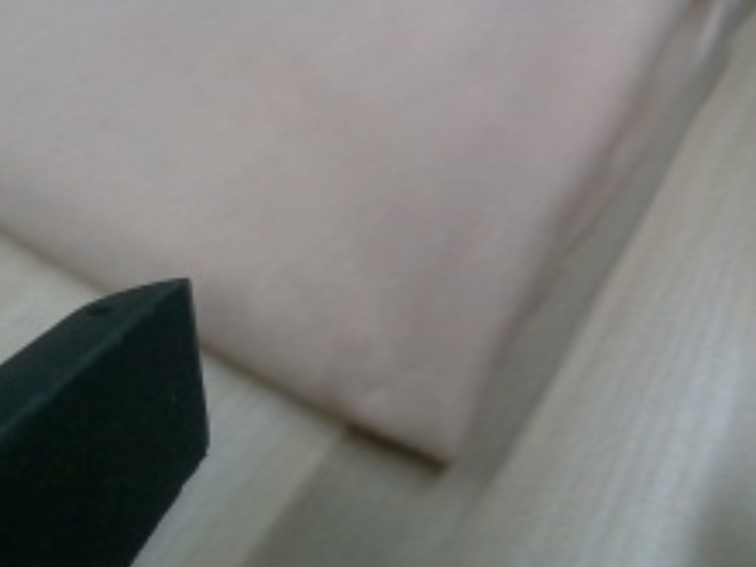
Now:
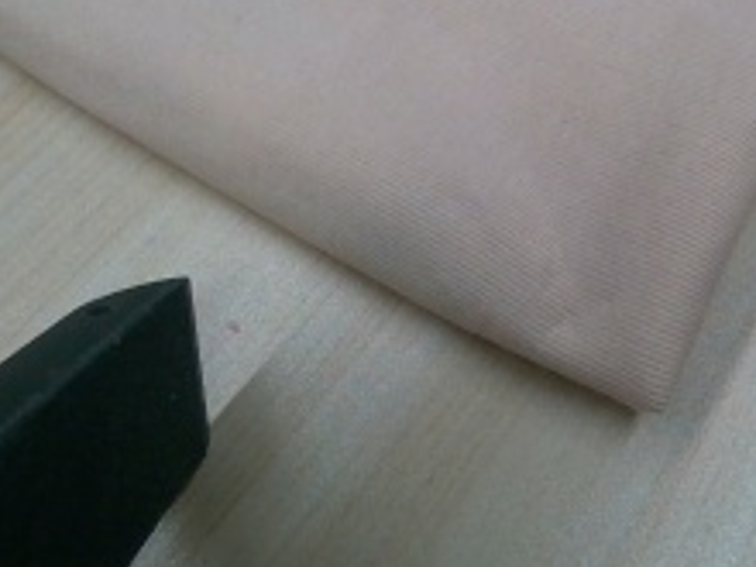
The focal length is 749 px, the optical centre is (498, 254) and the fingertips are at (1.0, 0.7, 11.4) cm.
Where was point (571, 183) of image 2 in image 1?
[389, 271]
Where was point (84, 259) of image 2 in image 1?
out of view
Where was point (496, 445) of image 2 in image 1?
[324, 494]
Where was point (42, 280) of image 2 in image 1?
out of view
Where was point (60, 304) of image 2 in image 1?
out of view
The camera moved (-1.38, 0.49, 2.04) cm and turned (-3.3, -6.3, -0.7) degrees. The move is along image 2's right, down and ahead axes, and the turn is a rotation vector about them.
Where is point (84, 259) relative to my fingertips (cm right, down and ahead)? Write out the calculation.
In image 1: out of view, so can't triangulate
Depth: about 10.9 cm
Right of the camera = (x - centre x) * depth / focal length = (84 - 498) * 10.9 / 749 = -6.0 cm
Down from the camera = (y - centre y) * depth / focal length = (259 - 254) * 10.9 / 749 = 0.1 cm
From the fingertips = (right, down, depth) - fingertips = (-6.0, 0.1, 10.9) - (1.0, 0.7, 11.4) = (-7.0, -0.6, -0.5) cm
Between the fingers? no
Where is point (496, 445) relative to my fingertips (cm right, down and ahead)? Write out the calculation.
In image 1: (324, 494)
Lens distortion: small
Without the rotation = (324, 494) rotated by (3.3, 6.3, 0.7) degrees = (409, 442)
Shift in x = 409 - 496 = -87 px
Pixels from centre = 409 - 498 = -89 px
Depth = (focal length * move right - pixels from centre * move ahead) / shift = (749 * (-1.38) - (-89) * 2.04) / (-87) = (-1033.62 - (-181.56)) / (-87) = -852.06 / (-87) = 9.8 cm
Right of the camera = (x - centre x) * depth / focal length = (496 - 498) * 9.8 / 749 = 0.0 cm
Down from the camera = (y - centre y) * depth / focal length = (445 - 254) * 9.8 / 749 = 2.5 cm
From the fingertips = (right, down, depth) - fingertips = (0.0, 2.5, 9.8) - (1.0, 0.7, 11.4) = (-1.0, 1.8, -1.6) cm
Between the fingers? maybe
